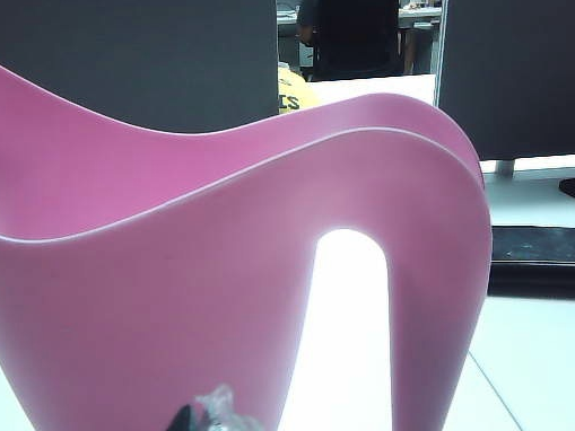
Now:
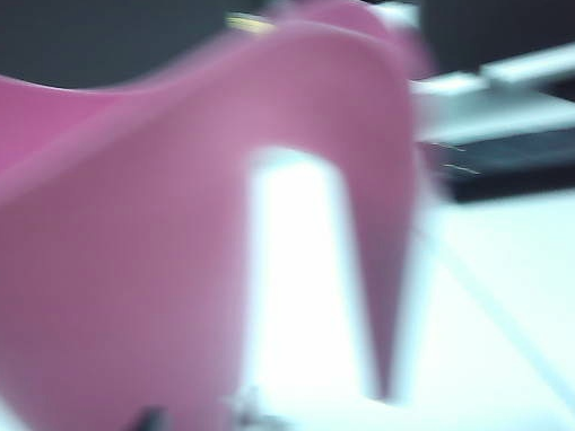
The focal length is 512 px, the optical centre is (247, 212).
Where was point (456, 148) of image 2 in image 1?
hidden
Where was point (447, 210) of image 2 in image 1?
hidden
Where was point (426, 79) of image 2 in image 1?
hidden
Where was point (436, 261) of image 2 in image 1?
hidden
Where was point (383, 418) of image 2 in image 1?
out of view
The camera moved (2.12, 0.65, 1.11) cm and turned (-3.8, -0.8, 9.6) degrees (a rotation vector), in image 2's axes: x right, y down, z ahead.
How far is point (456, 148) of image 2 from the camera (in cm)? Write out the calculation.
Same point in image 1: hidden, so can't triangulate
Depth ≈ 45.8 cm
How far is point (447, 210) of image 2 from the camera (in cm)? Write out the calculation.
Same point in image 1: hidden, so can't triangulate
Depth ≈ 42.4 cm
